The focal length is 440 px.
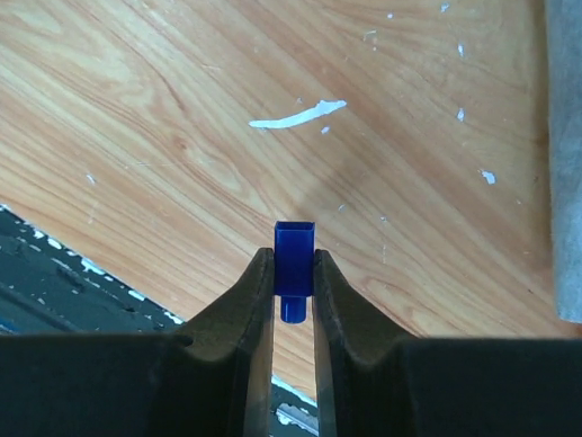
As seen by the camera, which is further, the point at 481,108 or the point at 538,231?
the point at 538,231

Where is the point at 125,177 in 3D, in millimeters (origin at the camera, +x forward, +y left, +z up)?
(169, 64, 16)

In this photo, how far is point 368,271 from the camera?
0.592 ft

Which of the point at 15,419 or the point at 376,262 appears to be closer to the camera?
the point at 15,419

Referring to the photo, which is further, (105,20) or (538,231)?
(538,231)

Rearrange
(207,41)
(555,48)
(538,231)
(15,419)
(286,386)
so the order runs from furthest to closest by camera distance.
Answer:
1. (286,386)
2. (538,231)
3. (207,41)
4. (555,48)
5. (15,419)

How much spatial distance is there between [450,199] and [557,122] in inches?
1.78

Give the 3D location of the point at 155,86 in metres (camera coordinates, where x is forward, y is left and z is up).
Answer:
(0.150, 0.047, 0.046)

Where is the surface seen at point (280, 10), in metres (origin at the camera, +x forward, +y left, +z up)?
(0.133, 0.003, 0.065)

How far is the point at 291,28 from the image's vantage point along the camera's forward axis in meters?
0.136

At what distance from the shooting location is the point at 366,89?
0.143 meters

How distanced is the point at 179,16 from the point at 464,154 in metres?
0.106

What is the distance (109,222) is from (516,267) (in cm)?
16.5

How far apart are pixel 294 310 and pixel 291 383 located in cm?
8.6

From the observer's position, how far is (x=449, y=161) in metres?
0.153

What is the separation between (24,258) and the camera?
0.196 metres

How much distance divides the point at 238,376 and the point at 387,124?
0.376 ft

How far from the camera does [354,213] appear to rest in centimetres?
16.7

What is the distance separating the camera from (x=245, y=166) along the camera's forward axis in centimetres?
16.2

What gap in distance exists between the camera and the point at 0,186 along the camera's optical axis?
6.98 inches

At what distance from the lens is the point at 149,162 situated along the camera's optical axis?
6.50 inches

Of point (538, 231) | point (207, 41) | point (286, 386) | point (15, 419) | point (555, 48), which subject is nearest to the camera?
point (15, 419)

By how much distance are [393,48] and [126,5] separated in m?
0.086
